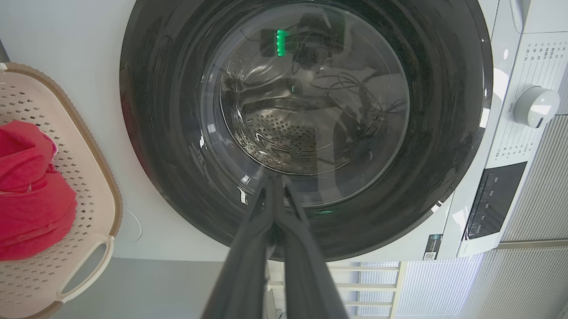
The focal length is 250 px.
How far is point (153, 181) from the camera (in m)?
0.36
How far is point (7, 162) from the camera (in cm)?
25.2
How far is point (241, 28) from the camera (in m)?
0.31
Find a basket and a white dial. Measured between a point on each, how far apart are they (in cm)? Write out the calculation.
Basket: pixel (14, 295), depth ≈ 28.6 cm
White dial: pixel (537, 103), depth ≈ 29.4 cm
Offset across the image ≈ 69.9 cm
Depth offset = 29.4 − 28.6 = 0.8 cm
Straight-line distance = √(offset across the image² + depth offset²) = √(69.9² + 0.8²) = 69.9 cm
